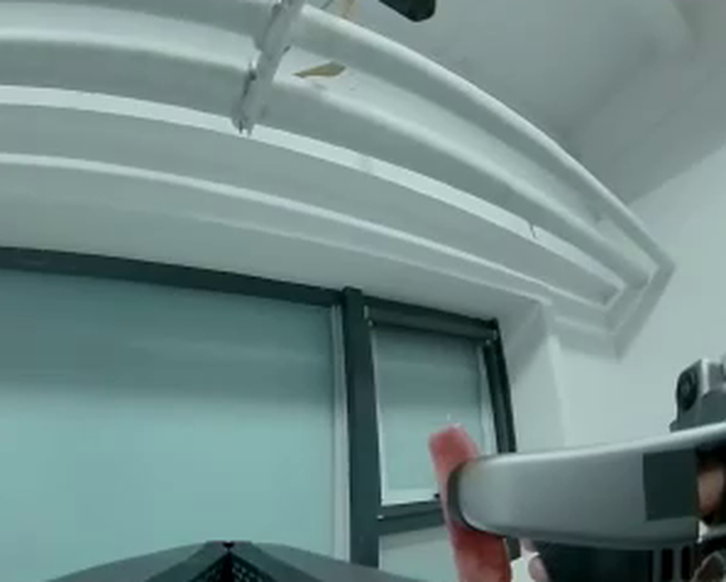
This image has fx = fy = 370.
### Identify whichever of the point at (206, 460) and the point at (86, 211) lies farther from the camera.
the point at (206, 460)

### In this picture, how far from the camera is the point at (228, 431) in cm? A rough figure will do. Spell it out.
one hundred ten centimetres

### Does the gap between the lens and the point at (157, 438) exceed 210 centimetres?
no

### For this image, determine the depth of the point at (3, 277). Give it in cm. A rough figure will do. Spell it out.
eighty-six centimetres

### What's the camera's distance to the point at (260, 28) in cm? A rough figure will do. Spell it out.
seventy-six centimetres

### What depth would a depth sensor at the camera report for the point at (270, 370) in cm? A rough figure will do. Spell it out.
one hundred twenty-eight centimetres

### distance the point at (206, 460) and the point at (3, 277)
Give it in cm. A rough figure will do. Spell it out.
ninety-six centimetres

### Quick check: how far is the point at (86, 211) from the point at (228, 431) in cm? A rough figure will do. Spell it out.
eighty-three centimetres

